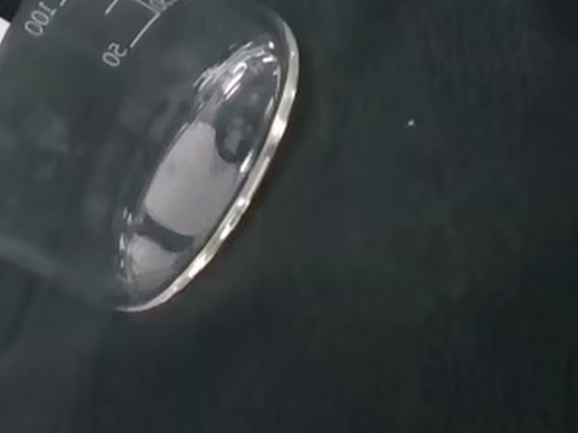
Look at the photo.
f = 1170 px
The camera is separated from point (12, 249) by 20.6 cm.
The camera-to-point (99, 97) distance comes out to 23.1 cm.
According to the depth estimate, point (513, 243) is 12.8 cm from the camera.
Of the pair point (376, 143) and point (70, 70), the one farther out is point (70, 70).
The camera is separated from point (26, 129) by 21.2 cm.
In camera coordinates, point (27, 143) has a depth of 21.2 cm.
